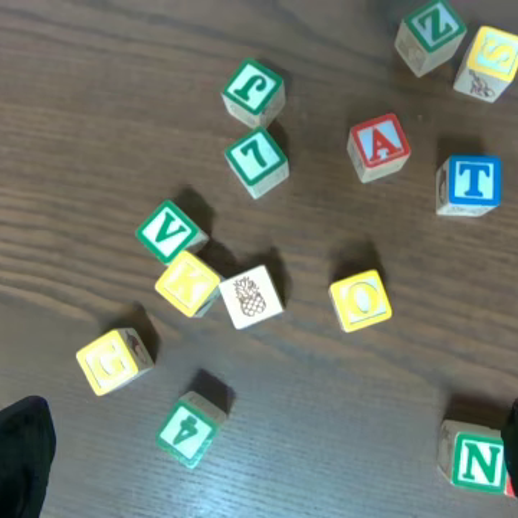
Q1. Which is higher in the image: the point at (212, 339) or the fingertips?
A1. The point at (212, 339).

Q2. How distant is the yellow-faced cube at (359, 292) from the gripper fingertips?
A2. 7.4 inches.

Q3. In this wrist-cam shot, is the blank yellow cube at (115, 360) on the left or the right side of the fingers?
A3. Left.

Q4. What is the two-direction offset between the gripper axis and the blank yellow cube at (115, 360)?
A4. Left by 3.7 inches and down by 4.2 inches.

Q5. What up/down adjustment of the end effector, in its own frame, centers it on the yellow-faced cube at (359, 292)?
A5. Down by 2.6 inches.

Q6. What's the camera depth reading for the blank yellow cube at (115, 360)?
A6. 11.1 inches.

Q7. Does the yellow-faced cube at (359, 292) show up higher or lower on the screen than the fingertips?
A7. Higher.

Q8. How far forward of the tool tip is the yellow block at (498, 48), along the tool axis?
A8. 9.7 inches.

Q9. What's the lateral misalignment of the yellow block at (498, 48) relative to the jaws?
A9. Right by 5.5 inches.

